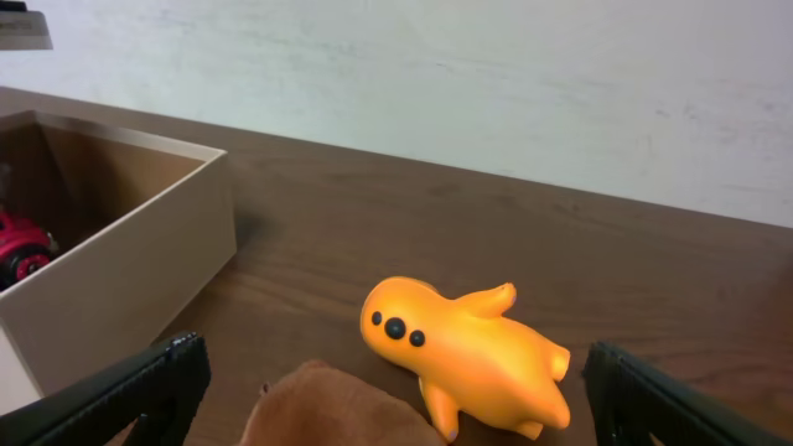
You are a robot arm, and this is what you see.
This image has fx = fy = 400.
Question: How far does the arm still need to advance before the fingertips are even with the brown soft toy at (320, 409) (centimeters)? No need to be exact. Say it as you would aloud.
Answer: seven centimetres

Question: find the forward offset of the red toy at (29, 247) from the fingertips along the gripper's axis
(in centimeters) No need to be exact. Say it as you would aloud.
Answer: nineteen centimetres

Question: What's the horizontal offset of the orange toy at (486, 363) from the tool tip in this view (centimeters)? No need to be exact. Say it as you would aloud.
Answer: right: five centimetres

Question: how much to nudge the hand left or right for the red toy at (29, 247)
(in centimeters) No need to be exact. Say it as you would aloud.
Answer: left: twenty-seven centimetres

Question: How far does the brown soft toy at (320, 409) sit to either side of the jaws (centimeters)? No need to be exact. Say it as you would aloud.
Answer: left: four centimetres

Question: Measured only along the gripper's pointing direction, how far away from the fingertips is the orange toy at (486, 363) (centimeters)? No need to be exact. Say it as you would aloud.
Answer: eleven centimetres

